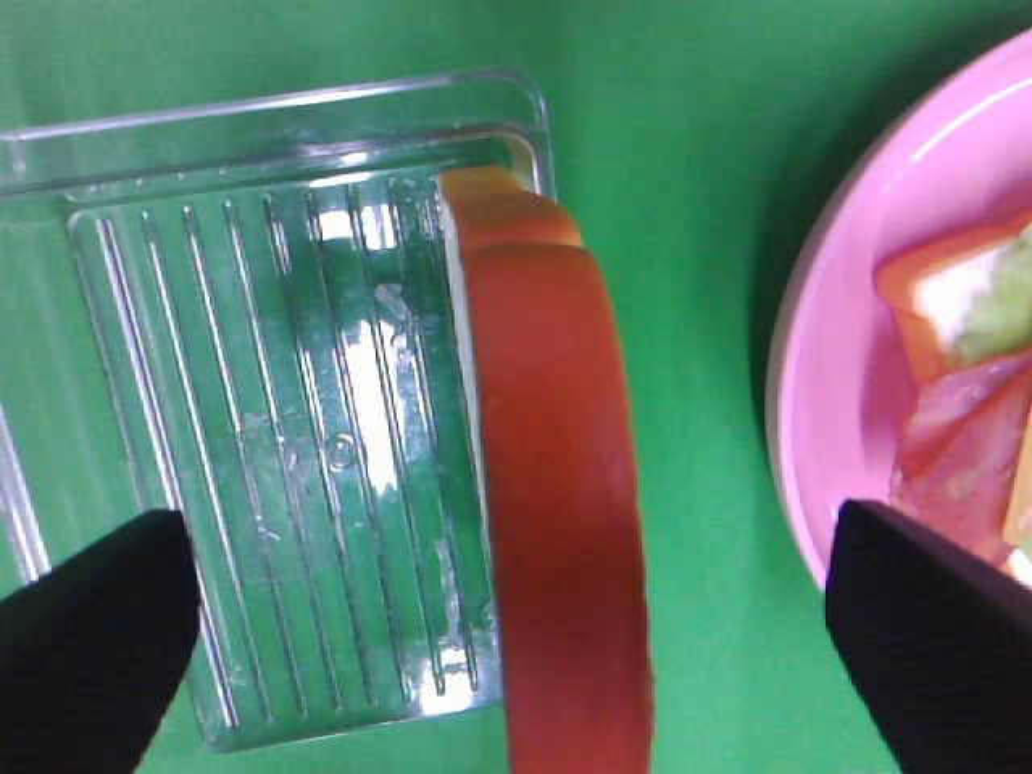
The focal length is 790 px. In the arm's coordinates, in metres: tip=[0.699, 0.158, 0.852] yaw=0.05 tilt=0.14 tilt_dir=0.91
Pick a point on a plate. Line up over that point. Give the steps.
Plate: at (952, 170)
Spot straight below the gripper: (512, 560)
Error right in the picture ≈ 0.133 m
Error up in the picture ≈ 0.056 m
Picture right, in the arm's axes = (cos(yaw), sin(yaw)) = (cos(0.05), sin(0.05)) = (0.999, 0.050)
Picture up, in the arm's axes = (-sin(yaw), cos(yaw)) = (-0.050, 0.999)
Move = error right · picture right + error up · picture up = 0.133 · (0.999, 0.050) + 0.056 · (-0.050, 0.999) = (0.130, 0.063) m
New position = tip + move = (0.699, 0.158) + (0.130, 0.063) = (0.829, 0.221) m
Length of the move = √(0.130² + 0.063²) = 0.144 m
Lined up already (within 0.02 m)? 0.144 ≥ 0.02, so no
